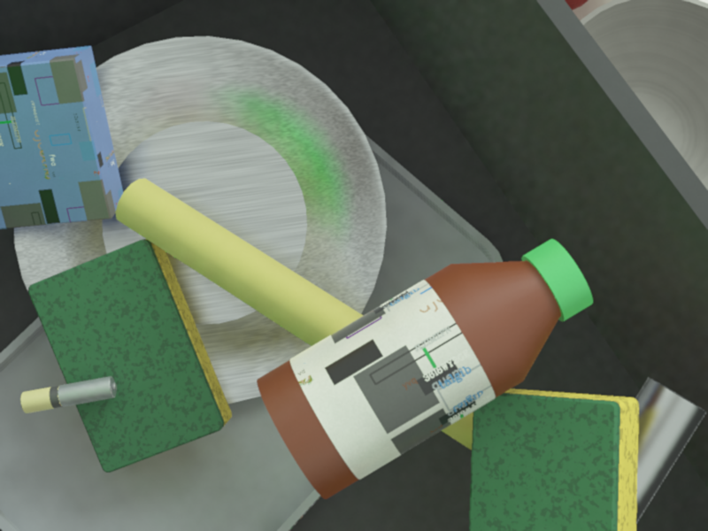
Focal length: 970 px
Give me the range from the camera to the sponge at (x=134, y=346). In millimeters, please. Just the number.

472

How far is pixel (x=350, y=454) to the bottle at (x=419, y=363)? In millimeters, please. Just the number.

42

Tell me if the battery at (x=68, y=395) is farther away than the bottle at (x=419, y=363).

yes

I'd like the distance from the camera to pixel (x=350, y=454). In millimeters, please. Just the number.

354

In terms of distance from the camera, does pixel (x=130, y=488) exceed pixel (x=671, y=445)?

yes

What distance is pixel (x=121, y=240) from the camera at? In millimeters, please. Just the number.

520

